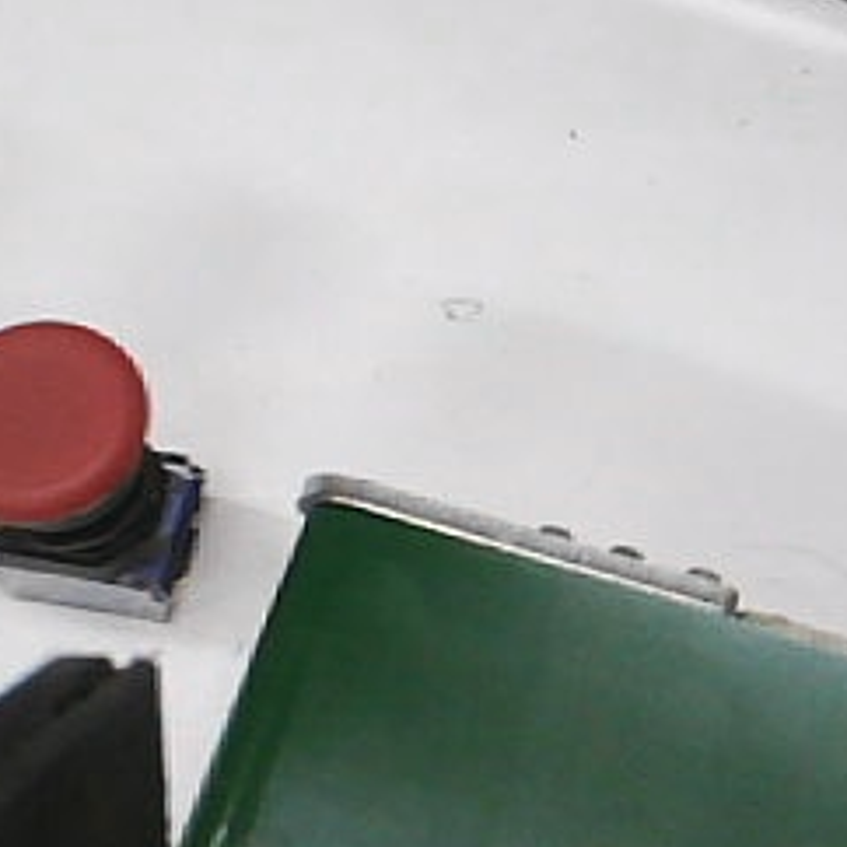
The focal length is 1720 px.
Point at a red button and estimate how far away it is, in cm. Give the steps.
Location: (36, 418)
Edges: (36, 323), (36, 523)
Size in the image = 523 - 323 = 200 px
Physical size ≈ 3.7 cm
Depth = focal length * physical size / size in the image = 1720 * 3.7 / 200 = 31.8 cm
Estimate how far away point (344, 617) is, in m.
0.299
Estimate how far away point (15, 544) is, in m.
0.331
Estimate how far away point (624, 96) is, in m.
0.431
